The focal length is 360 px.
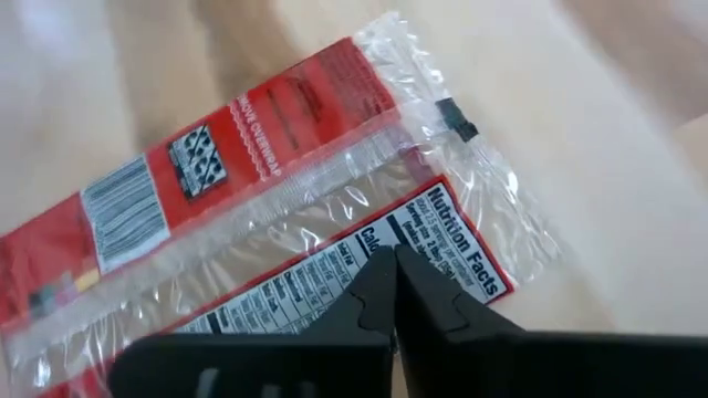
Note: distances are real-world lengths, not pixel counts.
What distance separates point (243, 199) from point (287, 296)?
0.119 feet

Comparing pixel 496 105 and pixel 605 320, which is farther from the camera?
pixel 496 105

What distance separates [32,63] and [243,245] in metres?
0.139

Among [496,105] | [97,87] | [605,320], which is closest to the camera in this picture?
[605,320]

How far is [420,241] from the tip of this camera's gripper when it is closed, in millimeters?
11

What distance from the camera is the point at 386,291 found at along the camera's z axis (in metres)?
0.075

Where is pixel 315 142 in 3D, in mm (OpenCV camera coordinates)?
(-15, -20, 123)

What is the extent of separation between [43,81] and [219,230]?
11.6cm

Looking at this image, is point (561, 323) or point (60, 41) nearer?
point (561, 323)

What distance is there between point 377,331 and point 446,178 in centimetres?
6.7

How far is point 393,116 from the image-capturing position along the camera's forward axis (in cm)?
12.1

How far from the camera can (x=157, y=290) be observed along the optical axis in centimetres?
12.1

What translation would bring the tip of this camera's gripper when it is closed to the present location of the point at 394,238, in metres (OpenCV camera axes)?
(0.001, -0.007, 0.004)

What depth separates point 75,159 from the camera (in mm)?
140

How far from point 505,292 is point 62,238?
0.155m

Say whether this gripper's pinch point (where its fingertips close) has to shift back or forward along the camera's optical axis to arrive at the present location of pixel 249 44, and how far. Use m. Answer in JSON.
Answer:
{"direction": "forward", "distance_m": 0.028}

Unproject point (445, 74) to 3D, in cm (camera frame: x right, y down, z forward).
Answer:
(3.0, -4.4, 12.4)

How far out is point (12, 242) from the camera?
133mm

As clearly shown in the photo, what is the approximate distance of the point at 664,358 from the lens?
34 millimetres

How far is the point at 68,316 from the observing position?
12.3cm

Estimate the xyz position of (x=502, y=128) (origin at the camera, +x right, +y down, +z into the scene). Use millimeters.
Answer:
(47, -23, 116)

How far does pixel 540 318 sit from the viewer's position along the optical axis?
102 millimetres

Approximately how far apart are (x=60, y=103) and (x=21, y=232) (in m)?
0.056

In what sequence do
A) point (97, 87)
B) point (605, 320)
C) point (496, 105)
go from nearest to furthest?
1. point (605, 320)
2. point (496, 105)
3. point (97, 87)

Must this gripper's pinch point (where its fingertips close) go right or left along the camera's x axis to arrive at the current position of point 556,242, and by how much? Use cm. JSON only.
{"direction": "right", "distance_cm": 4.8}

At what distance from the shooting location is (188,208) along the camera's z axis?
125mm
